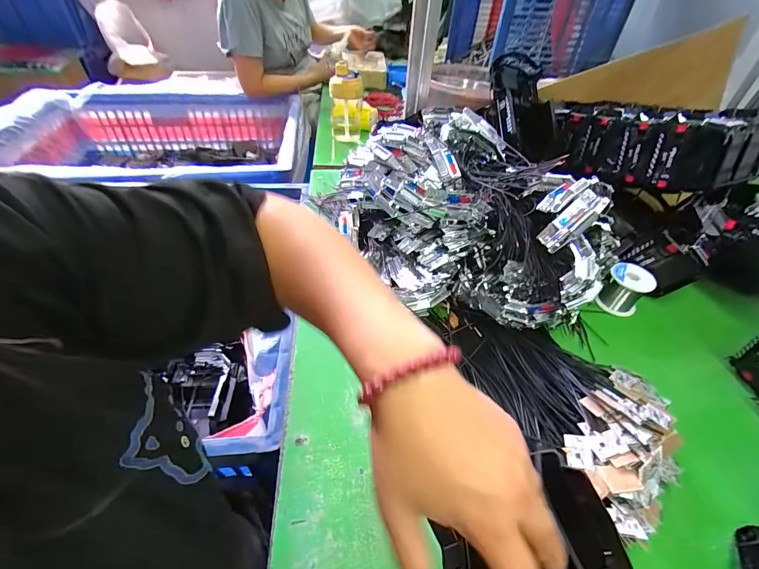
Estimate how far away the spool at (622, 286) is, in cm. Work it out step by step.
Edge pixels: (639, 265), (614, 315)
Actual size ≈ 8.9 cm
Apparent size = √((639 - 614)² + (315 - 265)²) = 56 px
Focal length ≈ 360 px
Distance from the camera = focal length · actual size / apparent size = 360 · 8.9 / 56 = 57.2 cm
